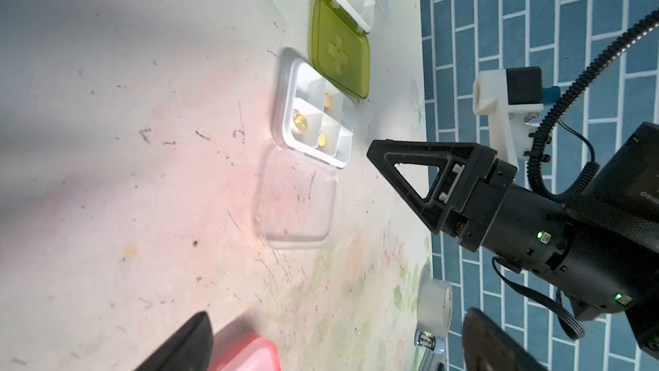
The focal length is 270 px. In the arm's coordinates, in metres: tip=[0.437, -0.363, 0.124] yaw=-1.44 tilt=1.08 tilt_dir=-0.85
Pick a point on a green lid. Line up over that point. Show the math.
Green lid: at (339, 45)
Spot straight below the gripper: (177, 261)
Error right in the picture ≈ 0.143 m
Error up in the picture ≈ 0.163 m
Picture right, in the arm's axes = (cos(yaw), sin(yaw)) = (cos(-1.44), sin(-1.44)) = (0.130, -0.991)
Picture up, in the arm's axes = (-sin(yaw), cos(yaw)) = (0.991, 0.130)
Move = error right × picture right + error up × picture up = 0.143 × (0.130, -0.991) + 0.163 × (0.991, 0.130) = (0.180, -0.121) m
Target = tip + move = (0.437, -0.363) + (0.180, -0.121) = (0.617, -0.484) m
Distance to move = √(0.180² + (-0.121)²) = 0.217 m
Lined up already (within 0.02 m)? 0.217 ≥ 0.02, so no
